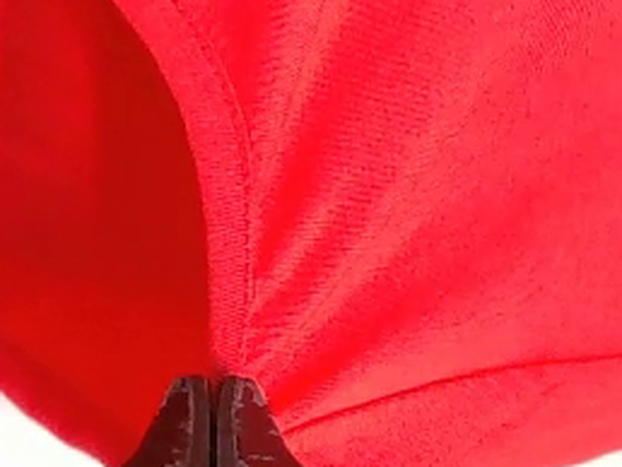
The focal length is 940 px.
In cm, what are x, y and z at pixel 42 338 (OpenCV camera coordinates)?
(-5.7, 2.2, 19.4)

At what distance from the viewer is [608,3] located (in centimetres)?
22.4

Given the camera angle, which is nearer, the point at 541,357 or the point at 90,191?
the point at 90,191

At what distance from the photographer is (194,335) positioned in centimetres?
20.0

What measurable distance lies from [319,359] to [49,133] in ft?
0.24

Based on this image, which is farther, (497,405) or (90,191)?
(497,405)

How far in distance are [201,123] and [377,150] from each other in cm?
3.9

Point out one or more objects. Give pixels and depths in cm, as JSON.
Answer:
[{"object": "red fabric", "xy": [459, 42], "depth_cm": 20.7}]

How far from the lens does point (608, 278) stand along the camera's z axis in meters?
0.24

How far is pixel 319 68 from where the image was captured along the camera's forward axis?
0.632 feet

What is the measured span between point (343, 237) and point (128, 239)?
45 millimetres

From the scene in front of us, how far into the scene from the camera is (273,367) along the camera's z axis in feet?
0.64

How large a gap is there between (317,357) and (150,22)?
0.08 meters

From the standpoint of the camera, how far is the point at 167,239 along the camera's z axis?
0.20 metres

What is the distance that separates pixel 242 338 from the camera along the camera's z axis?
18.6cm

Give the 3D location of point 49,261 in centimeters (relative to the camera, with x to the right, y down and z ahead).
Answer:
(-5.5, 0.6, 19.3)

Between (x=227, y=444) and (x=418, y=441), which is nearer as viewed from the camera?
(x=227, y=444)

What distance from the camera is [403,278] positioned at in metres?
0.21
